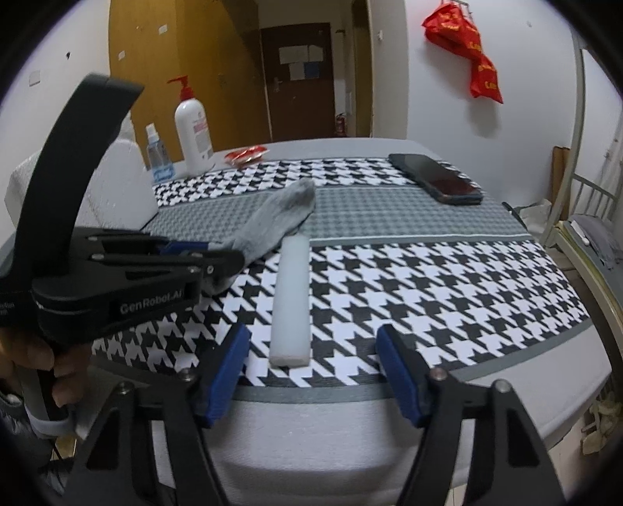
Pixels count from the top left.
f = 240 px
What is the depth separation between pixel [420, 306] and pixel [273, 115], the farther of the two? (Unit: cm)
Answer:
307.8
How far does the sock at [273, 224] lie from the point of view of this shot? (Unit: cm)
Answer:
20.5
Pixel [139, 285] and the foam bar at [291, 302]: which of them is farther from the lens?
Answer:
foam bar at [291, 302]
